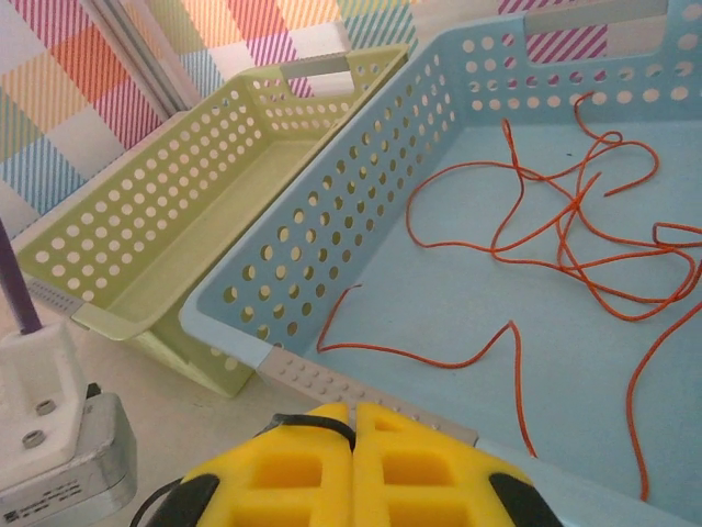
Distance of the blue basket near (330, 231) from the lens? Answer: I'd say 262 millimeters.
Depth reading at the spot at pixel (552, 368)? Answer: Somewhere near 198 millimeters.
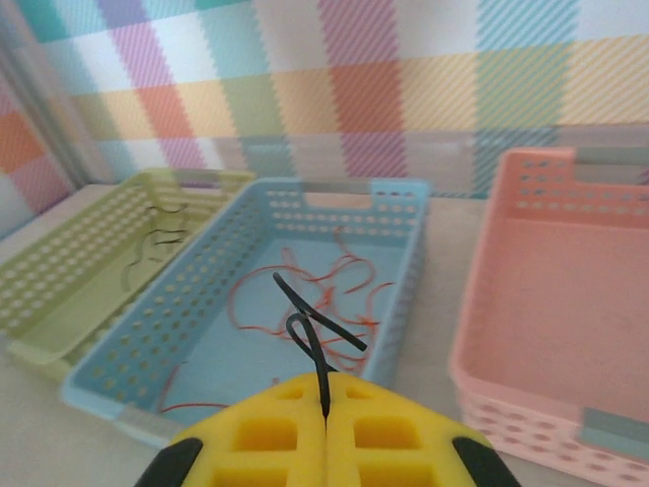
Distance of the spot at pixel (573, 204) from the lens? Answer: I'd say 405 millimeters.
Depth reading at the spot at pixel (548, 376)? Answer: Somewhere near 293 millimeters.
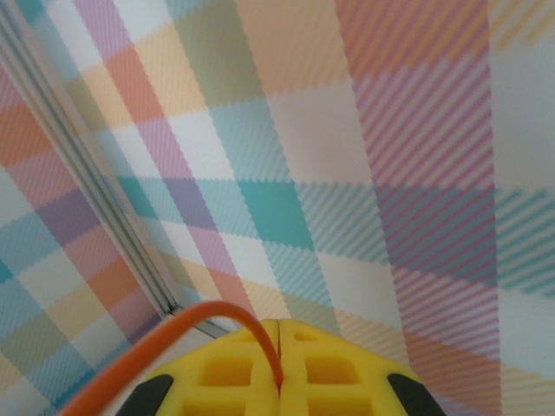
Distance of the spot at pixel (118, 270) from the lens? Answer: I'd say 753 millimeters.
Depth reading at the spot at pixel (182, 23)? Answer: Somewhere near 323 millimeters.
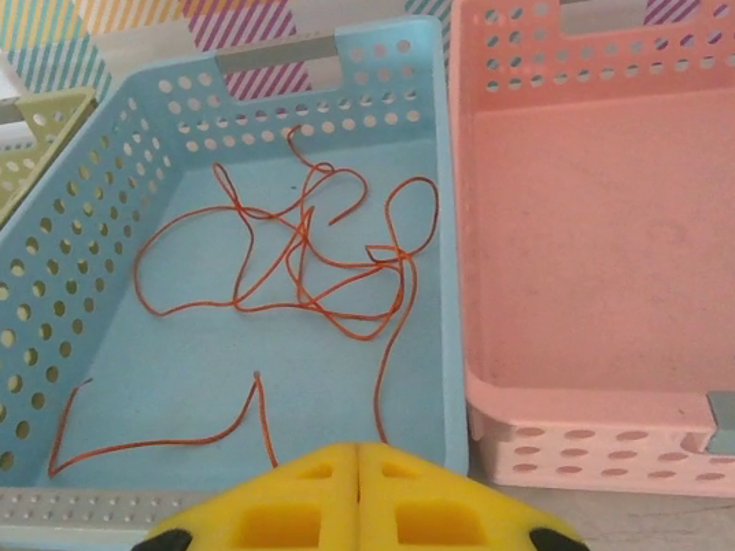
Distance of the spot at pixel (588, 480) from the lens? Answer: I'd say 194 millimeters.
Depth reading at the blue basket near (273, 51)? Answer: Somewhere near 333 millimeters.
